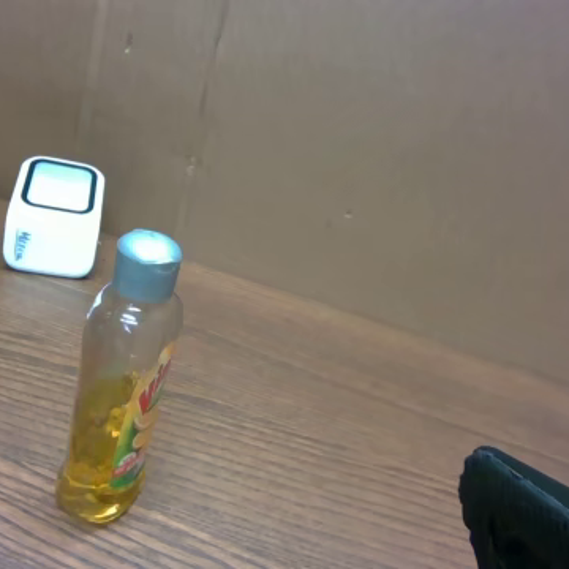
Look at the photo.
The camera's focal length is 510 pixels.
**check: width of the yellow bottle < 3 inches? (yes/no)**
Yes

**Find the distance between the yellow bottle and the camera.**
Around 9.5 inches

